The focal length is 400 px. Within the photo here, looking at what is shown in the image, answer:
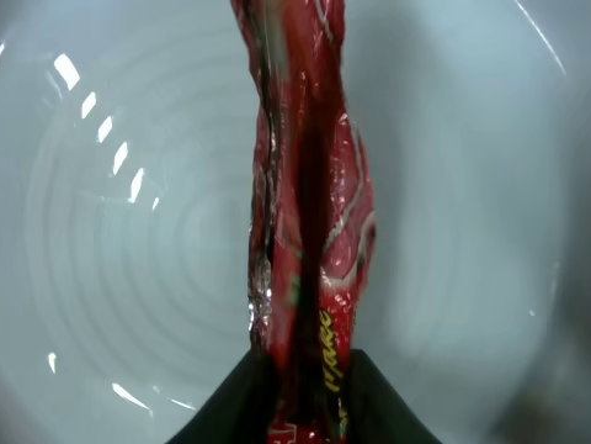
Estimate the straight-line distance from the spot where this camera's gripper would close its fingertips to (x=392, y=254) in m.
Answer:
0.034

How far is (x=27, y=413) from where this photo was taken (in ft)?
0.350

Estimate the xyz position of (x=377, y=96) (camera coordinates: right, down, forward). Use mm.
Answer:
(20, -30, 96)

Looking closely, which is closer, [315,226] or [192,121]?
[315,226]

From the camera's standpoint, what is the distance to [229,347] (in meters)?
0.103

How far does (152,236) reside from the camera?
10.3 cm

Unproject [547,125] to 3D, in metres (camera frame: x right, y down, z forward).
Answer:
(0.060, -0.023, 0.093)

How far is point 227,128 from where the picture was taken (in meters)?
0.099

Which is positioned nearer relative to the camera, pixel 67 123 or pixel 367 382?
pixel 367 382

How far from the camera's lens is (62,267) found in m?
0.106

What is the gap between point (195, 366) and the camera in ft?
0.340

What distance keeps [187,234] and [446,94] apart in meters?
0.072

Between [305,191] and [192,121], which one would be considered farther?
[192,121]

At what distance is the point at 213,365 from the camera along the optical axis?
4.06 inches

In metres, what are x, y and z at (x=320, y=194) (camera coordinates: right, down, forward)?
(0.005, -0.005, 0.078)

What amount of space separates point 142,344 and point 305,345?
0.155 feet

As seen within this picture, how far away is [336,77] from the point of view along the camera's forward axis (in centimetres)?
7.7

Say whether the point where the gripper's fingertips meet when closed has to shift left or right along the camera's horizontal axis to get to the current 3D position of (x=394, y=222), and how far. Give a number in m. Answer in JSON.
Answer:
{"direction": "right", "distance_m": 0.022}

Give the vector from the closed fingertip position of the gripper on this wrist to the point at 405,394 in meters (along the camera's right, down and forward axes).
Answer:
(0.026, 0.010, 0.007)

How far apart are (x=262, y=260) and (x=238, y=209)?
0.81 inches

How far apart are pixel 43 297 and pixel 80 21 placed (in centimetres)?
7.1

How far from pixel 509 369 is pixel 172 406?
0.285ft

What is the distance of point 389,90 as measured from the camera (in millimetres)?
96
